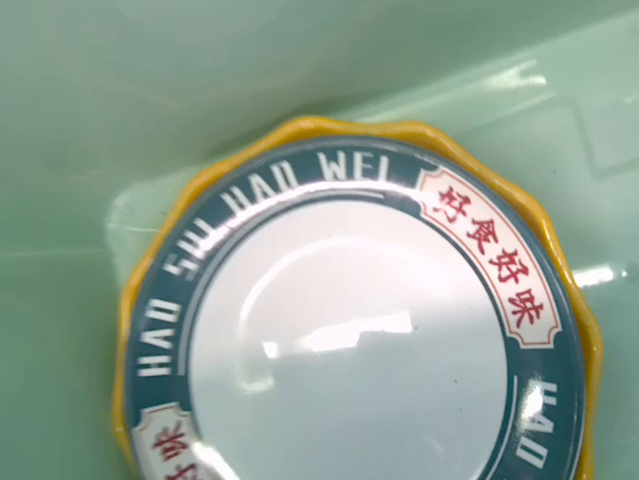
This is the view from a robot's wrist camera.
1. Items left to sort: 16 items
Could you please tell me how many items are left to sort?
16 items
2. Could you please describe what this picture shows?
A glossy plate with a white centre, a dark teal band of lettering and a scalloped yellow edge rests in a pale green plastic container.
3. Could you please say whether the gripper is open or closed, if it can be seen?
The gripper isn't visible.
4. What's farther from the viewpoint: the green-rimmed lettered plate @ column 350, row 380 or the yellow scalloped plate @ column 591, row 357?
green-rimmed lettered plate
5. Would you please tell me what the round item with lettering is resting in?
The plate is in a pale green plastic container.
